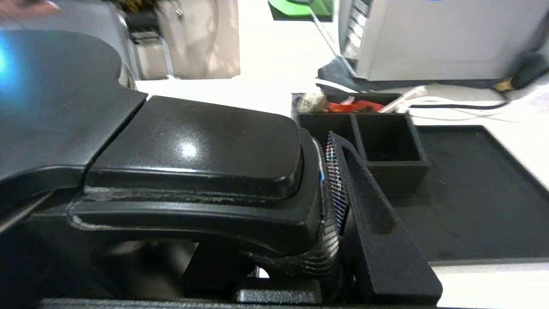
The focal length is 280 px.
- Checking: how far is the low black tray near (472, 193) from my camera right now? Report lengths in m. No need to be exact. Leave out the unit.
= 0.39
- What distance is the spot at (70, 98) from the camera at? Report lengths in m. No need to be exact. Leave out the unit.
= 0.07
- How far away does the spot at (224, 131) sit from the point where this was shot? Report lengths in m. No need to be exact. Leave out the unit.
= 0.07
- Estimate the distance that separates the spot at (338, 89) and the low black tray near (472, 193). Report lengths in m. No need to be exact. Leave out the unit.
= 0.29
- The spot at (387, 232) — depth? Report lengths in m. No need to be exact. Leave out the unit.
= 0.08
